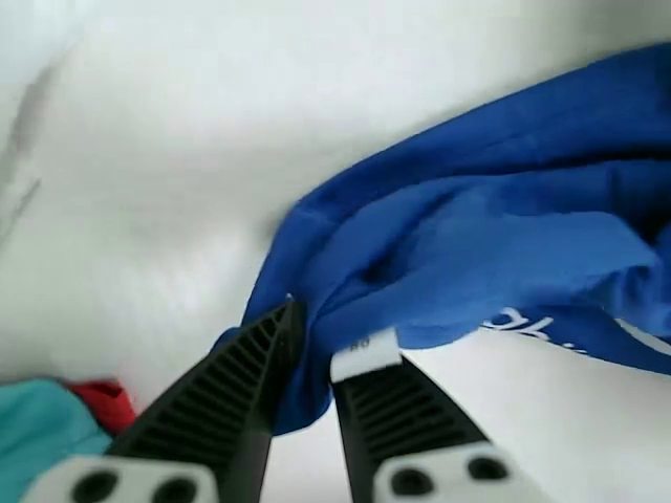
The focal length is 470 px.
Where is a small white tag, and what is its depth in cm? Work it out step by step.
Position in the image: (375, 351)
Edges: (330, 365), (397, 345)
Size in pixels = sqrt((397 - 330)^2 + (365 - 345)^2) = 70 px
Physical size: about 1.6 cm
Depth = focal length * physical size / size in pixels = 470 * 1.6 / 70 = 10.7 cm
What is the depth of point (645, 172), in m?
0.147
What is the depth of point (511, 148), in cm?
15.1
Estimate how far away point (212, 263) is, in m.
0.181
